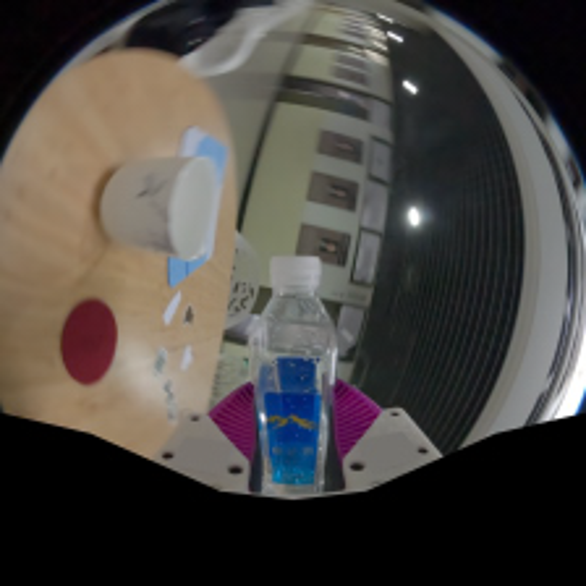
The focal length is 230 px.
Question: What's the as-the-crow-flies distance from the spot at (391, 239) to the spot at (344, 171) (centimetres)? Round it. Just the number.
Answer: 141

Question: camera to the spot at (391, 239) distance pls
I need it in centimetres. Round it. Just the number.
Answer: 319

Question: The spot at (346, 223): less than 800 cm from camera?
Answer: yes

